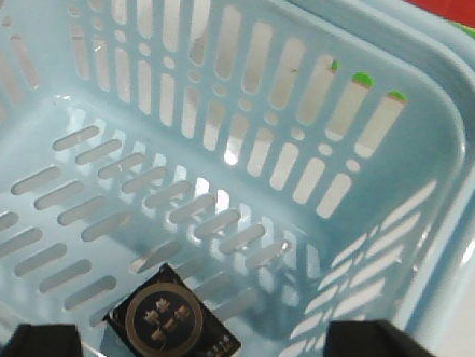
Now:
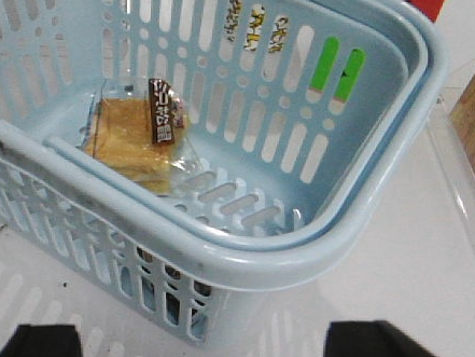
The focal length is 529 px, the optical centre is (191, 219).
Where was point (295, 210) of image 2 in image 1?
[309, 247]
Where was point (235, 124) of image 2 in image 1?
[237, 148]
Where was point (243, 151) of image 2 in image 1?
[248, 175]
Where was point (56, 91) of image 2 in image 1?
[21, 98]
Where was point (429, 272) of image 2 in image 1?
[465, 320]
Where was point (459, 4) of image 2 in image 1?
out of view
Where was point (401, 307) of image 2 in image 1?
out of view
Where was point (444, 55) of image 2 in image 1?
out of view
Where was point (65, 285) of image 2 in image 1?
hidden
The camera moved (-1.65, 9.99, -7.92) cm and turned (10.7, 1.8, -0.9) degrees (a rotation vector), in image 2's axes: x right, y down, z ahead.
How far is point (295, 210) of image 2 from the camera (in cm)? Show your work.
In image 1: (309, 247)
Lens distortion: small
With the camera's turn undone = (309, 247) rotated by (-10.7, -1.8, 0.9) degrees = (293, 350)
Shift in y = 350 − 210 = 140 px
Pixels from centre = 350 − 219 = 131 px
Depth = (focal length × move down − pixels from centre × move ahead) ÷ shift = (529 × 9.99 − 131 × (-7.92)) ÷ 140 = (5284.71 − (-1037.52)) ÷ 140 = 6322.23 ÷ 140 = 45.2 cm
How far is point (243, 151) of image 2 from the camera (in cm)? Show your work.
In image 1: (248, 175)
Lens distortion: small
With the camera's turn undone = (248, 175) rotated by (-10.7, -1.8, 0.9) degrees = (231, 275)
Shift in y = 275 − 151 = 124 px
Pixels from centre = 275 − 219 = 56 px
Depth = (focal length × move down − pixels from centre × move ahead) ÷ shift = (529 × 9.99 − 56 × (-7.92)) ÷ 124 = (5284.71 − (-443.52)) ÷ 124 = 5728.23 ÷ 124 = 46.2 cm
